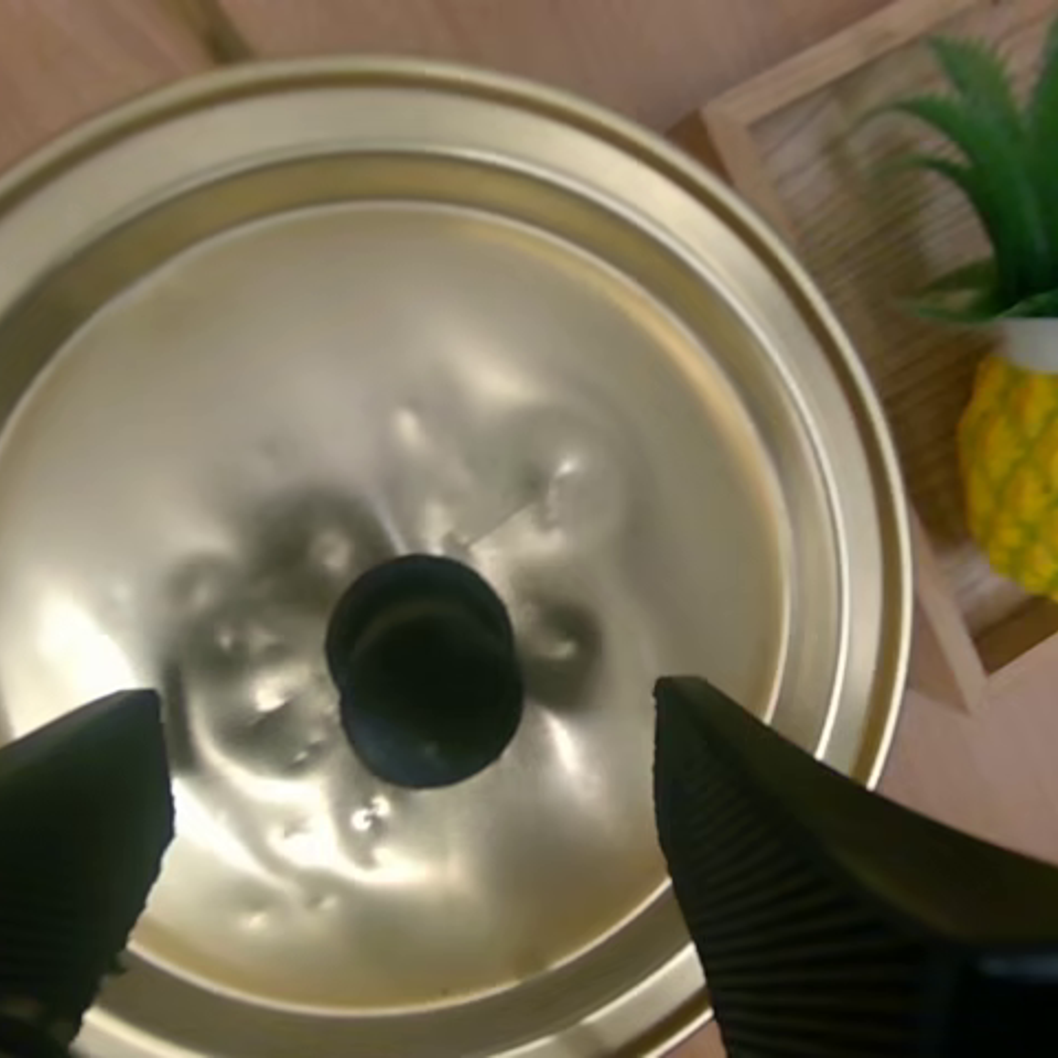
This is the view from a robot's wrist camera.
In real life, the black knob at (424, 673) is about 3.4 centimeters long.
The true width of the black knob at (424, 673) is 2.3 centimeters.
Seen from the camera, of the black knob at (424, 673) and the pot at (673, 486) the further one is the pot.
